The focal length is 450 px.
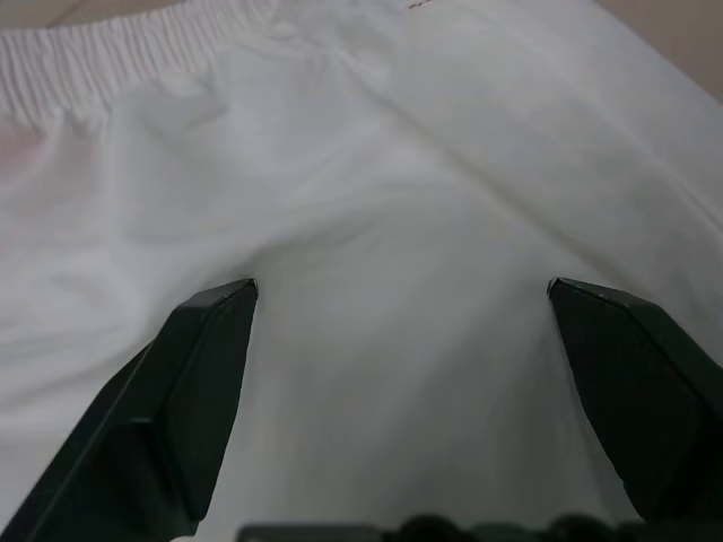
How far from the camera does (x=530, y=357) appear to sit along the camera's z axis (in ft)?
0.32

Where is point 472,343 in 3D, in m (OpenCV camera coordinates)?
(0.024, 0.015, 0.097)

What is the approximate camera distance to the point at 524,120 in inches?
4.24

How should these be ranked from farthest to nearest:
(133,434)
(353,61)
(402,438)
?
(353,61) → (402,438) → (133,434)

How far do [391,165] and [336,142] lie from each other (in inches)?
0.68

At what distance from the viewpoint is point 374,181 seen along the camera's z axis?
10.9 cm

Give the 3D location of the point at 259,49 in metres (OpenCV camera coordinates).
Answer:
(-0.031, -0.069, 0.134)

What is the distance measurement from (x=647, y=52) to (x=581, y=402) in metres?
0.08

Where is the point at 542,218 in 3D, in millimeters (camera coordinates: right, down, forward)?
(42, -13, 104)

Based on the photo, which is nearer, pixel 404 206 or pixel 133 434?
pixel 133 434

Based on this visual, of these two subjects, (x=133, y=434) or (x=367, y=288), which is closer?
(x=133, y=434)

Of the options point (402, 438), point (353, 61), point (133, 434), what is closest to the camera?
point (133, 434)

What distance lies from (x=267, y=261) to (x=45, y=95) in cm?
9.0

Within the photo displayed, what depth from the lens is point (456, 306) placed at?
100 mm

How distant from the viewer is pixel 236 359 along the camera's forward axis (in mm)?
86

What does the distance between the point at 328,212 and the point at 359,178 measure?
1.3 cm

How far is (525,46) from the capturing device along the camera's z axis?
0.11 metres

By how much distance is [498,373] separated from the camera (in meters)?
0.10

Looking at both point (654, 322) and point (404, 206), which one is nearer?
point (654, 322)

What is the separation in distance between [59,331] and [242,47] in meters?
0.10

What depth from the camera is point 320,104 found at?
0.12 meters

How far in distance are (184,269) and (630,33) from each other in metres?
0.12

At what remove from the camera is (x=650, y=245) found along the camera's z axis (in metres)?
0.10
